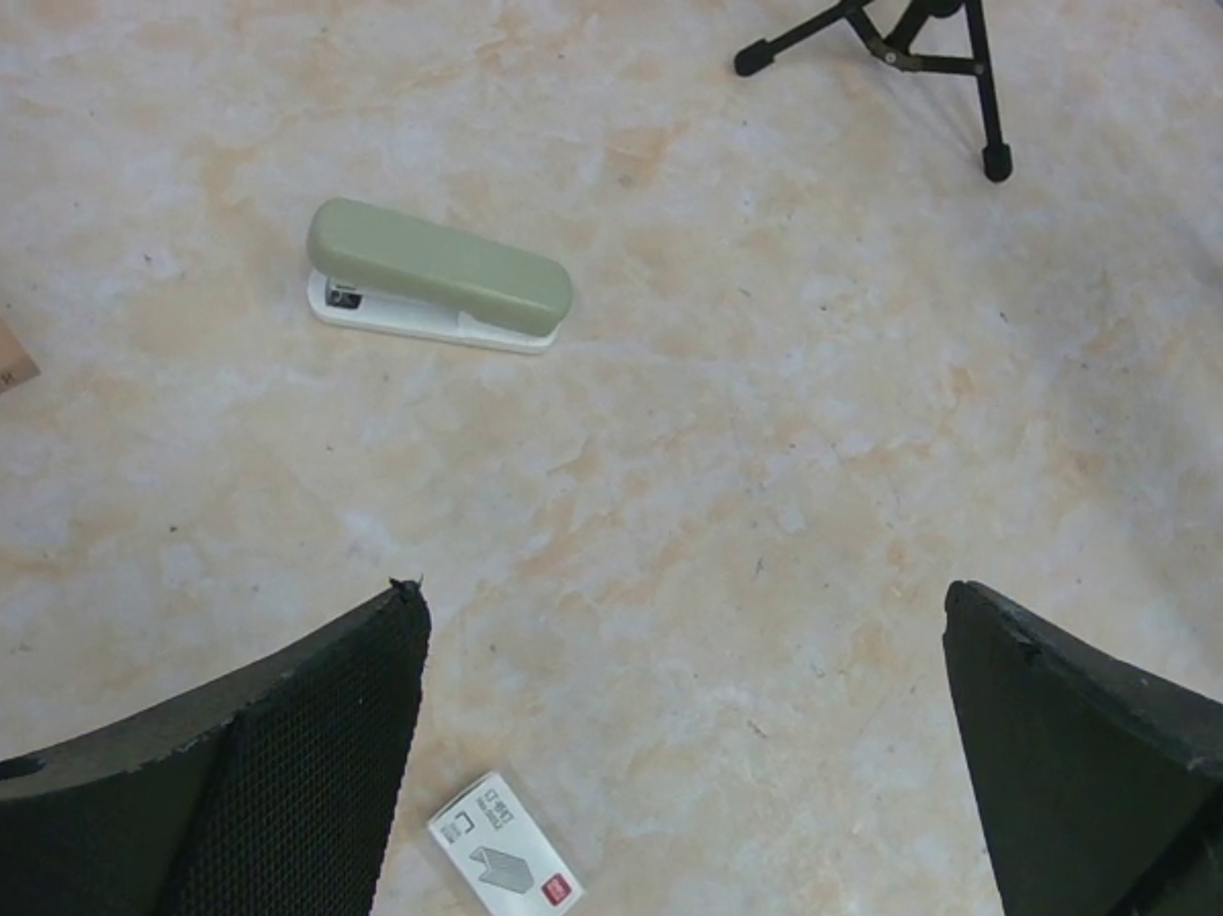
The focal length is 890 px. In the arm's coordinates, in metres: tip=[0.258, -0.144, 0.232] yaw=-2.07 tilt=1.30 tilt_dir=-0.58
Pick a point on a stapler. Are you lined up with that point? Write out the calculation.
Stapler: at (410, 277)
Spot straight below the gripper: (528, 762)
Gap right in the picture ≈ -0.067 m
Gap up in the picture ≈ 0.174 m
Picture right, in the arm's axes = (cos(yaw), sin(yaw)) = (cos(-2.07), sin(-2.07)) = (-0.479, -0.878)
Picture up, in the arm's axes = (-sin(yaw), cos(yaw)) = (0.878, -0.479)
Move = gap right · picture right + gap up · picture up = -0.067 · (-0.479, -0.878) + 0.174 · (0.878, -0.479) = (0.185, -0.025) m
Goal = tip + move = (0.258, -0.144) + (0.185, -0.025) = (0.443, -0.169) m
Distance to move = √(0.185² + (-0.025)²) = 0.187 m
Lined up (within 0.02 m)? 0.187 ≥ 0.02, so no
